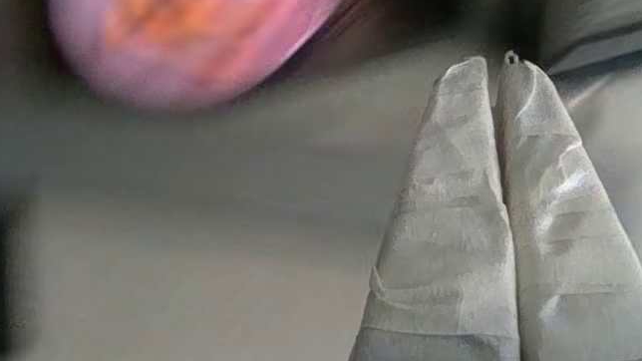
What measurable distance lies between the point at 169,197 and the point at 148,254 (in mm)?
45

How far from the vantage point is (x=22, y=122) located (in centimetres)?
56.0

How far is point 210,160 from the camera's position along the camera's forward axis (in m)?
0.512

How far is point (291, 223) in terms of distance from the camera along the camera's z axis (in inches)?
19.21

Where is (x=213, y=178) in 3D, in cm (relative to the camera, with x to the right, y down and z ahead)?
(-7.8, -0.3, 50.9)

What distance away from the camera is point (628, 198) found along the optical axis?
1.383 feet

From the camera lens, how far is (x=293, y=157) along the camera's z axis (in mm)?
493

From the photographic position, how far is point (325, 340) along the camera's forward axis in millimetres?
470

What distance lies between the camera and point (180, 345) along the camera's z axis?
19.73 inches

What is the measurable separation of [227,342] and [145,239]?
10.1cm

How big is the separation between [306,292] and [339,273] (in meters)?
0.027

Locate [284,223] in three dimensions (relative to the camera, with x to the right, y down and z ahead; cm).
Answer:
(-2.4, 3.1, 48.9)

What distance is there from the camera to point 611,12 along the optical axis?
346 millimetres

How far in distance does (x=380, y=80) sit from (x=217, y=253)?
0.579 feet

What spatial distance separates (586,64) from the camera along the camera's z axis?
0.439 metres

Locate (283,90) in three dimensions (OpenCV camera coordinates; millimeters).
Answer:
(-27, -70, 501)

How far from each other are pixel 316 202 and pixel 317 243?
3.0 cm

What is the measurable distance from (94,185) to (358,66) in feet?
0.749
